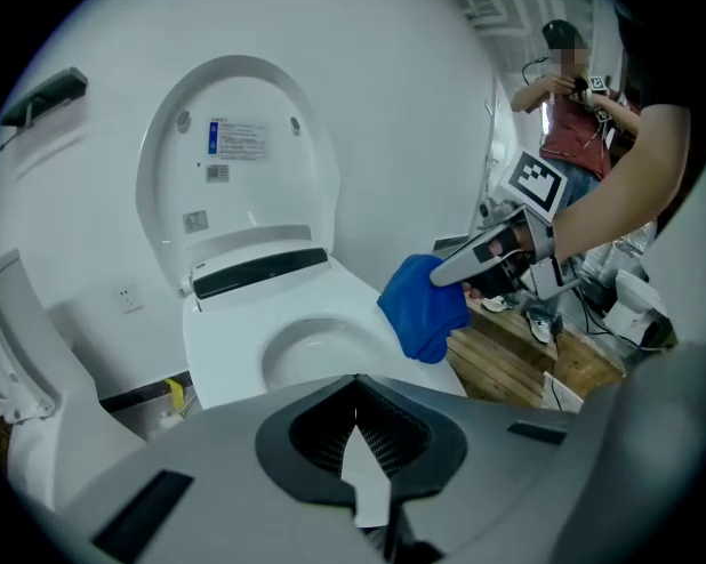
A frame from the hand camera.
[request] Say whether the cloth at <423, 309> sits closer to the lens than the seat at <255, 327> does.
[reply] Yes
[request] Give the 3D distance separating the cloth at <423, 309> and the seat at <255, 327>. (in millimetres) Roughly is fine.
[reply] Approx. 280 mm
[request] camera to the spot at pixel <403, 303> longer than camera to the spot at pixel <343, 280>?
[reply] No
